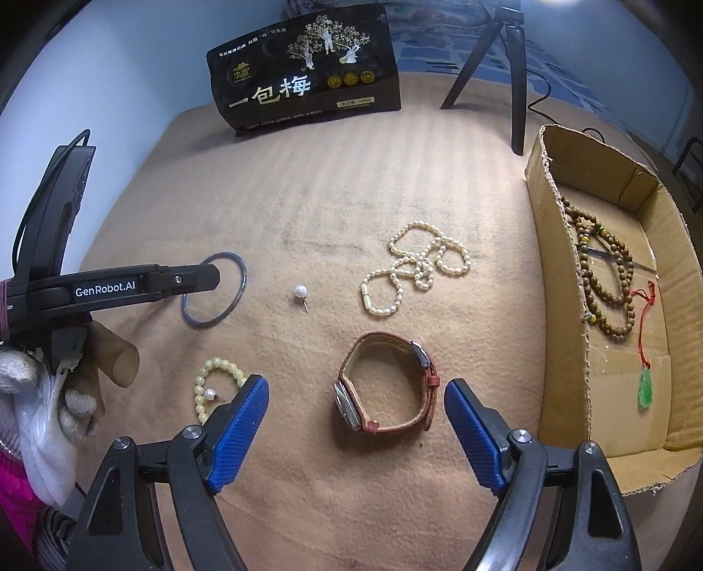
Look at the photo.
Which is farther out, the point at (368, 402) or the point at (564, 234)? Reply in plain English.
=> the point at (368, 402)
Which is farther out, the cardboard box at pixel (558, 246) or the point at (487, 90)? Reply in plain English.
=> the point at (487, 90)
Which is farther out, the point at (392, 152) or the red-strap watch at pixel (385, 382)? Reply in plain English.
=> the point at (392, 152)
Which is farther out, the point at (417, 85) or the point at (495, 449)? Reply in plain English.
=> the point at (417, 85)
At what distance from the camera does the point at (301, 337) appear? Roughly is fine. Reply in plain English.
=> Around 18 cm.
Based on this photo, what's the distance between the point at (487, 90) and the red-strap watch at pixel (385, 382)? Roughly is fine. Reply in plain English.
=> About 45 cm, straight-line.
